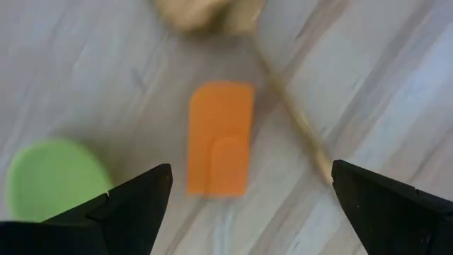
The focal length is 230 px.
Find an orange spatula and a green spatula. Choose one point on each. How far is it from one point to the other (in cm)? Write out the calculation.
Orange spatula: pixel (221, 137), depth ≈ 11.7 cm
Green spatula: pixel (53, 178), depth ≈ 10.3 cm
Difference in the image plane ≈ 7.8 cm
Depth difference = 11.7 − 10.3 = 1.4 cm
Straight-line distance = √(difference in the image plane² + depth difference²) = √(7.8² + 1.4²) = 7.9 cm
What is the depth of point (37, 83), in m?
0.102
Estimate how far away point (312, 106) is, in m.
0.127
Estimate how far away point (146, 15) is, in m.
0.103
